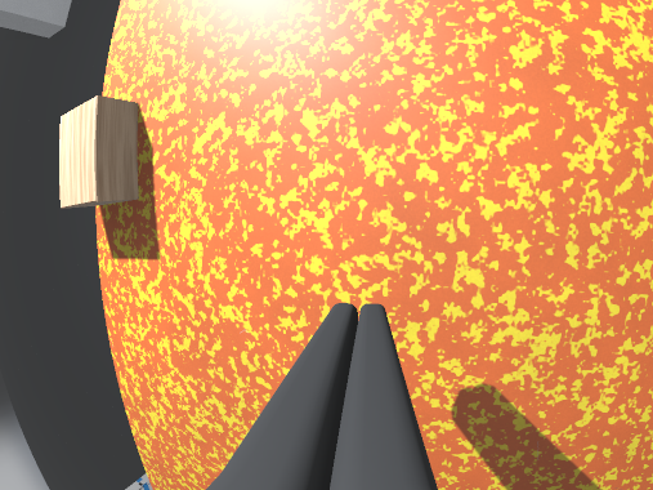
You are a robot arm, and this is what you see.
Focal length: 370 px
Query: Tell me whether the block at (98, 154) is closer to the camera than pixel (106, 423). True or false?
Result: true
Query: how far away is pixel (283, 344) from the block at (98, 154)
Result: roughly 0.117 m
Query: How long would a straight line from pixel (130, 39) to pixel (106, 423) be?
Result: roughly 2.418 m
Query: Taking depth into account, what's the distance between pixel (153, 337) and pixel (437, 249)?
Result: roughly 0.150 m
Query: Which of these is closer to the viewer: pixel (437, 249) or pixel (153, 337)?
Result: pixel (437, 249)
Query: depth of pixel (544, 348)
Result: roughly 0.105 m
